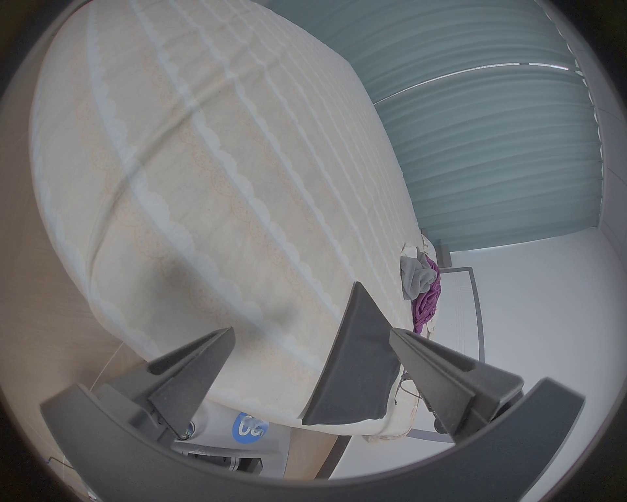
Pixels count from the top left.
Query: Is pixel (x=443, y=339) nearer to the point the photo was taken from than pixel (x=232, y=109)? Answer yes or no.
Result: No
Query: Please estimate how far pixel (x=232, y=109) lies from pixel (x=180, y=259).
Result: I get 6.6 inches.
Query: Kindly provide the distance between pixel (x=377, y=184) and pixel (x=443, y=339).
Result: Just about 51.6 inches.
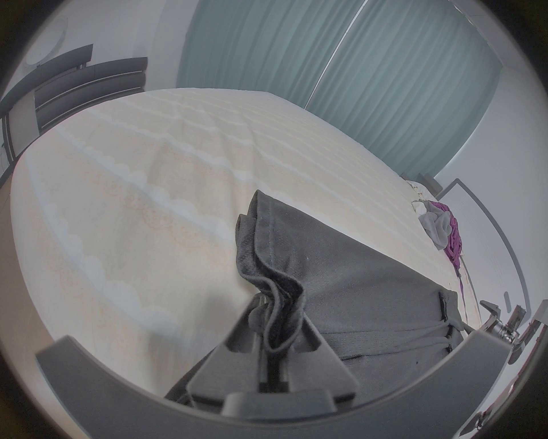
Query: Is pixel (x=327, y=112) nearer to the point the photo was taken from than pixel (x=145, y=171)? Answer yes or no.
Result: No
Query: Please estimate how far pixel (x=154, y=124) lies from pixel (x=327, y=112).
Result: I get 60.8 inches.
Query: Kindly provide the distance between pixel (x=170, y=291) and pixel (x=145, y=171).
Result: Just about 4.6 inches.
